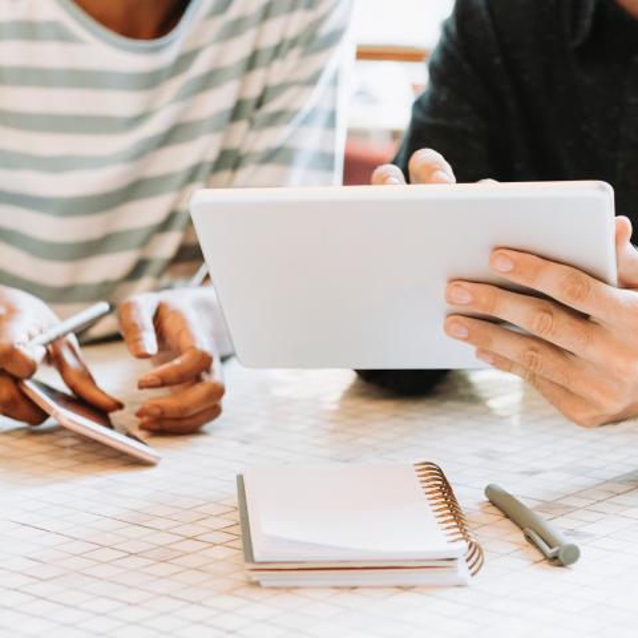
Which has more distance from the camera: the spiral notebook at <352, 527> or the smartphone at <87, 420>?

smartphone

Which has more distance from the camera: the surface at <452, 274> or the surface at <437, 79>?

surface at <437, 79>

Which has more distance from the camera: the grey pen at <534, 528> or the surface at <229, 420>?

surface at <229, 420>

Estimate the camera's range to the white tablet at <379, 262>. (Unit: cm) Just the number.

105.0

